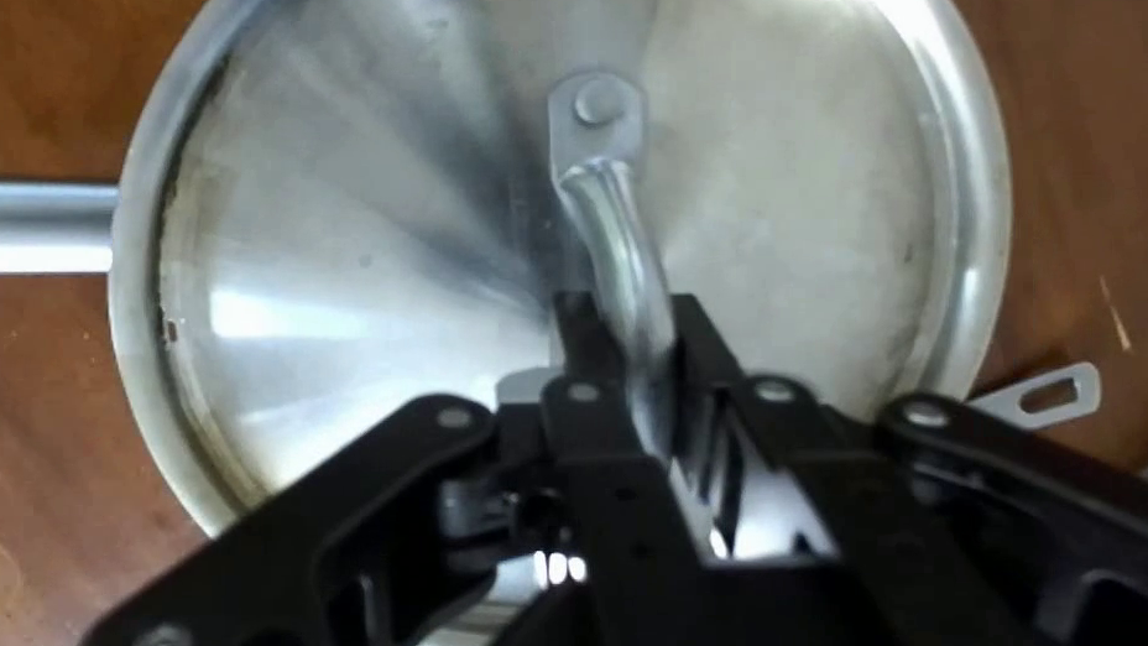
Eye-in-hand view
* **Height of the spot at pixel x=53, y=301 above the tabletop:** 0 in
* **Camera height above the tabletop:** 12 in
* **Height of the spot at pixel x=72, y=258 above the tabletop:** 4 in
